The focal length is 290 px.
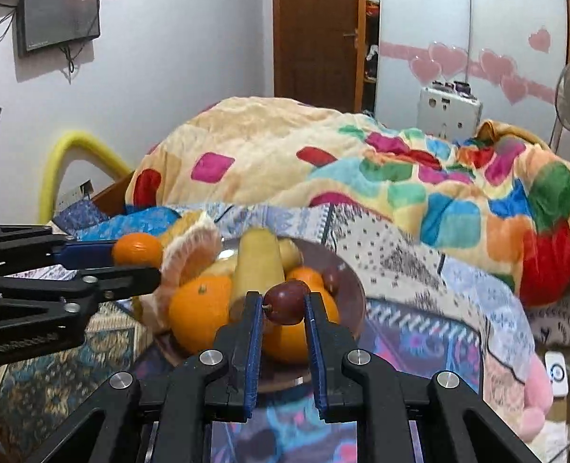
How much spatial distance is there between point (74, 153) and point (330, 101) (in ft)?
6.986

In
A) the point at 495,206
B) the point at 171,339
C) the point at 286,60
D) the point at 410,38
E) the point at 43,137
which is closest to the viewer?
the point at 171,339

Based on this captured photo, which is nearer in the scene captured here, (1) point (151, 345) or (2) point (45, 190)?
(1) point (151, 345)

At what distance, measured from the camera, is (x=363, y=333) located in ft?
0.798

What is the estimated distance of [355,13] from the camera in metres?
1.904

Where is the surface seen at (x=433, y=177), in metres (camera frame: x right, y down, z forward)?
(0.335, -0.122, 0.595)

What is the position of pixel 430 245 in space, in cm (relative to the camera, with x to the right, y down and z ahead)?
(25.2, 2.4, 46.4)

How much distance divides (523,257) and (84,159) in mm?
1594

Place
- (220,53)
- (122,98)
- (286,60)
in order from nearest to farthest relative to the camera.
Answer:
(122,98) < (220,53) < (286,60)

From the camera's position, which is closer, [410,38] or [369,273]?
[369,273]

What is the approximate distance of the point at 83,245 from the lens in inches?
6.08

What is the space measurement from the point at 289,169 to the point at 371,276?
35.0 centimetres

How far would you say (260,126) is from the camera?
29.79 inches

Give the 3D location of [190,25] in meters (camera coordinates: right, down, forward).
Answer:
(-0.610, -1.345, 1.487)

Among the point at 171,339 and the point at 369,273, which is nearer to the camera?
the point at 171,339

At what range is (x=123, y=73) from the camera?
1.177 metres

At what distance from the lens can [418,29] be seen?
1416 millimetres

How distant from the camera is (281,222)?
0.481 m

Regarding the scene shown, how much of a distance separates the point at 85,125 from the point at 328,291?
138.0 cm

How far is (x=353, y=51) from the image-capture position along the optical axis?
2.112 meters

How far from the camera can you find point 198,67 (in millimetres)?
1705

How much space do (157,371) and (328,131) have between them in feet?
2.441

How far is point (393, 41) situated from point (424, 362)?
6.531 feet
